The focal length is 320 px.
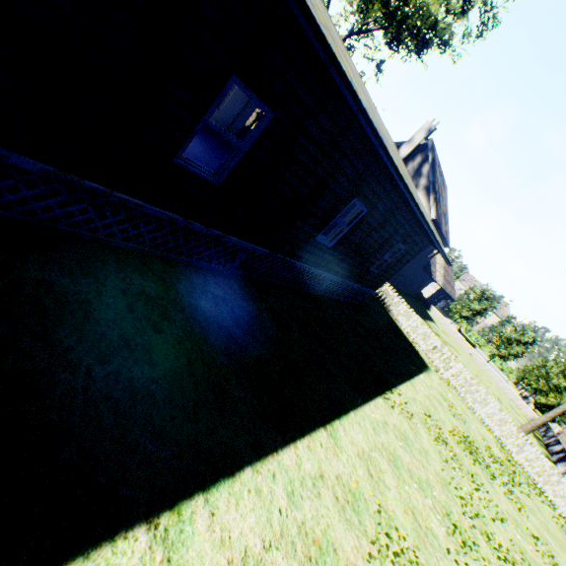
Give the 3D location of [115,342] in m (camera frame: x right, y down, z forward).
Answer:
(-2.32, 0.82, 4.33)

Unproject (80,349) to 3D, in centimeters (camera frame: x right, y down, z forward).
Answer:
(-253, 83, 389)

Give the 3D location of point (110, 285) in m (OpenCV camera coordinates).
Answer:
(-2.76, 0.04, 5.02)

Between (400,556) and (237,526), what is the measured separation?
11.5 feet

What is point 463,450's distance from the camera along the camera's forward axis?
11.7 meters

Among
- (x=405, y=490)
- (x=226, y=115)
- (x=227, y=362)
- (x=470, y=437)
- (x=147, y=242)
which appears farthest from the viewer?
(x=226, y=115)

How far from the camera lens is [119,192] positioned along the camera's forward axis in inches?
196

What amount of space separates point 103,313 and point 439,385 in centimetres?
1697

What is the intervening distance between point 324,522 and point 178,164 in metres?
6.01

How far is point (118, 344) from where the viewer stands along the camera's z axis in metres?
4.34

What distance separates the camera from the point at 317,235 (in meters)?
9.09

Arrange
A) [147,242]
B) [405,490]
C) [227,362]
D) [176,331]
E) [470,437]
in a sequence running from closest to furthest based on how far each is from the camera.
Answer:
[176,331]
[227,362]
[147,242]
[405,490]
[470,437]

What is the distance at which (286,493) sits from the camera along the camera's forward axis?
4.61 meters

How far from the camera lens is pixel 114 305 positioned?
15.7ft

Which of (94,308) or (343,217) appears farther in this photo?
(343,217)

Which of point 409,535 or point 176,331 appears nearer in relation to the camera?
point 176,331

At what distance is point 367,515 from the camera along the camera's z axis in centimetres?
553

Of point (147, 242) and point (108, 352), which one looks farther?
point (147, 242)

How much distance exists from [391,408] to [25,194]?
1017 cm

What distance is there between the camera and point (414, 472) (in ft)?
25.8

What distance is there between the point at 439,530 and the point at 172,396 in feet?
21.7

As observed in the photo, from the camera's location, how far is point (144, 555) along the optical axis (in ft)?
9.61

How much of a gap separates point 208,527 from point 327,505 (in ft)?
7.57
